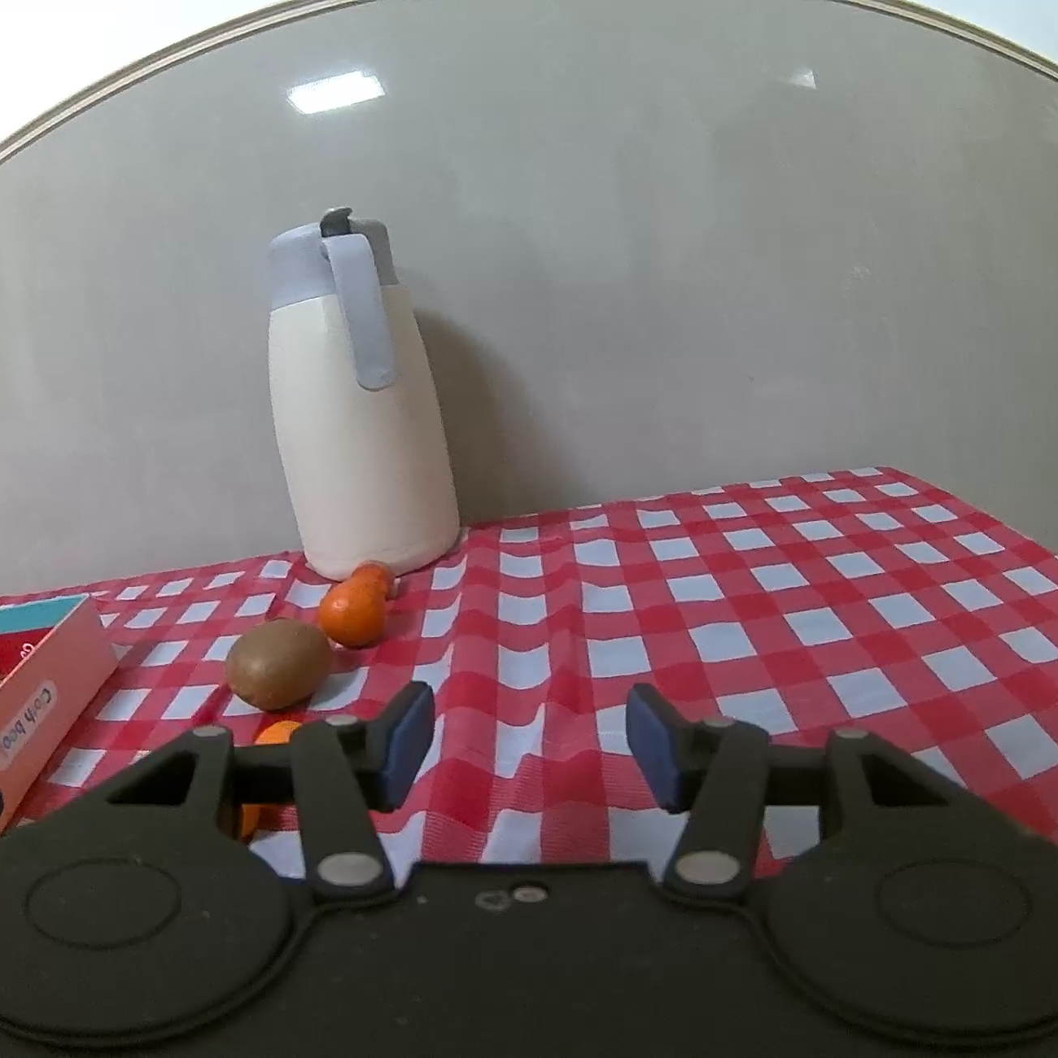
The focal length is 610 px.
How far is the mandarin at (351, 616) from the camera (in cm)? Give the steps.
Real size ≈ 4.2 cm
Opposite edges: (351, 578), (351, 648)
Size in pixels = 648 - 578 = 70 px
Depth = focal length * real size / size in pixels = 610 * 4.2 / 70 = 36.6 cm
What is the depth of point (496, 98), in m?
0.433
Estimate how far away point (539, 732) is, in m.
0.249
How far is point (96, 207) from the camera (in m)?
0.435
